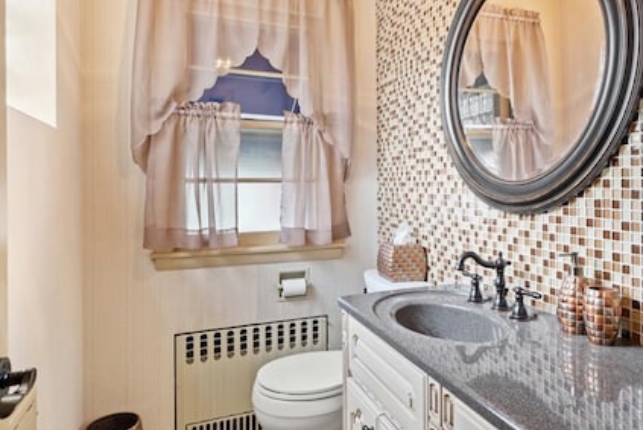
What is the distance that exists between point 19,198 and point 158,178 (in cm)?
81

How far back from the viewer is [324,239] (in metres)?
2.29

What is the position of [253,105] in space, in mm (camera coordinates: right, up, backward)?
(-340, 565, -2301)

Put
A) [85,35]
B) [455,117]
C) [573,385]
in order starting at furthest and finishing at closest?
[85,35] > [455,117] > [573,385]

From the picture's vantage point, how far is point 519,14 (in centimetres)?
134

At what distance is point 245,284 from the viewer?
232 cm

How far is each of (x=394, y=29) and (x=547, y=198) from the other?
54.6 inches

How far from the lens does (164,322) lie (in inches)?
87.5

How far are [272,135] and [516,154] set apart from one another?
1.35m

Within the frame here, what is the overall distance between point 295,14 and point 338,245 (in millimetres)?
1220

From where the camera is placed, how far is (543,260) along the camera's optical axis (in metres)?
1.30

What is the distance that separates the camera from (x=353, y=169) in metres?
2.46

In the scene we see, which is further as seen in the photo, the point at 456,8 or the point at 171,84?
the point at 171,84

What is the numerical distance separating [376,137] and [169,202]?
1118 millimetres

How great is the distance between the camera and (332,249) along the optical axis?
2428 millimetres

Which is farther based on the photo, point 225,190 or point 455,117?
point 225,190

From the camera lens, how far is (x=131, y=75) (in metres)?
2.11

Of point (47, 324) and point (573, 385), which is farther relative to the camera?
point (47, 324)

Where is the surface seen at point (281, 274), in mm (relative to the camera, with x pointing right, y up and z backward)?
(-192, -301, -2359)

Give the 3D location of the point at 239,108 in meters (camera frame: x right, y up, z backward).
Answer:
(-0.39, 0.52, -2.20)

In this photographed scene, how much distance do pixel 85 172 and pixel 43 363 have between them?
0.88m

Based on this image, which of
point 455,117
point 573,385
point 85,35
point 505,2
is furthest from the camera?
point 85,35

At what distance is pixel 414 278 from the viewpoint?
77.4 inches
